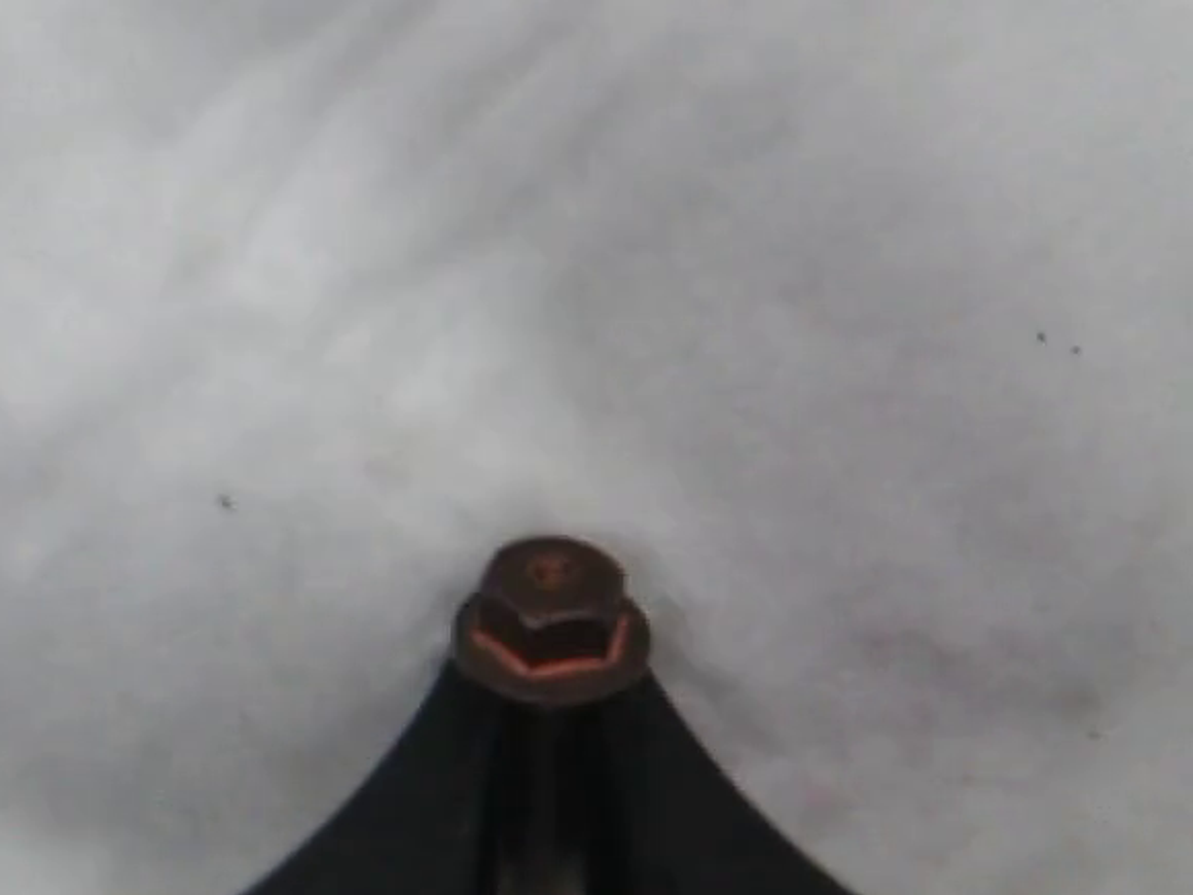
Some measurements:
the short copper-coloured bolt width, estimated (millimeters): 20
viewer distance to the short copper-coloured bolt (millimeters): 100
